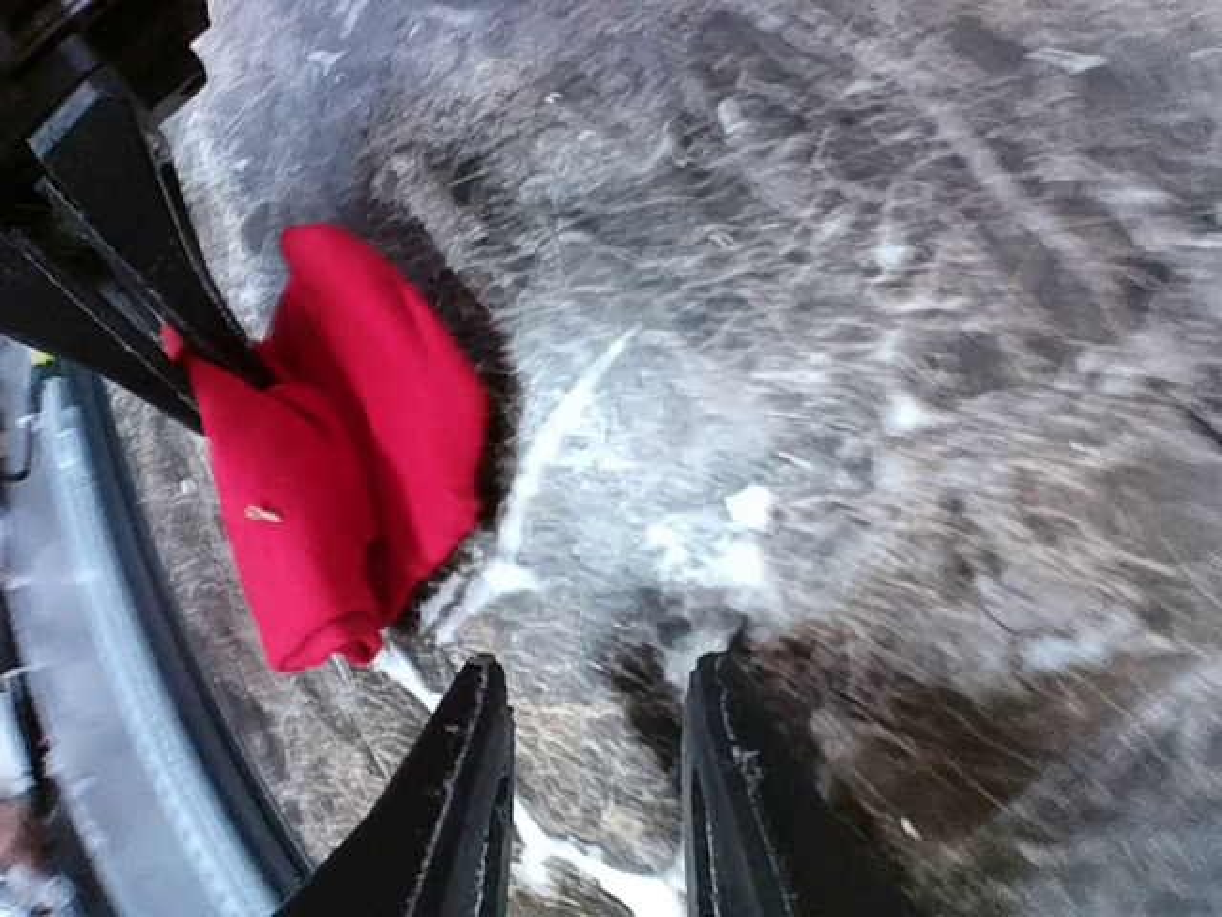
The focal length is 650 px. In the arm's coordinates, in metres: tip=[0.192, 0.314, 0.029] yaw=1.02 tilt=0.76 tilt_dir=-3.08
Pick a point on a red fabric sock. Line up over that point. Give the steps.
Red fabric sock: at (346, 467)
Going straight down, the gripper lands at: (660, 654)
Gap right in the image ≈ -0.062 m
Gap up in the image ≈ 0.028 m
Image right, in the arm's axes = (cos(yaw), sin(yaw)) = (cos(1.02), sin(1.02)) = (0.523, 0.852)
Image up, in the arm's axes = (-sin(yaw), cos(yaw)) = (-0.852, 0.523)
Move = gap right · image right + gap up · image up = -0.062 · (0.523, 0.852) + 0.028 · (-0.852, 0.523) = (-0.056, -0.038) m
Target = tip + move = (0.192, 0.314) + (-0.056, -0.038) = (0.136, 0.276) m
Length of the move = √((-0.056)² + (-0.038)²) = 0.068 m
Lined up to begin with (within 0.02 m)? 0.068 ≥ 0.02, so no
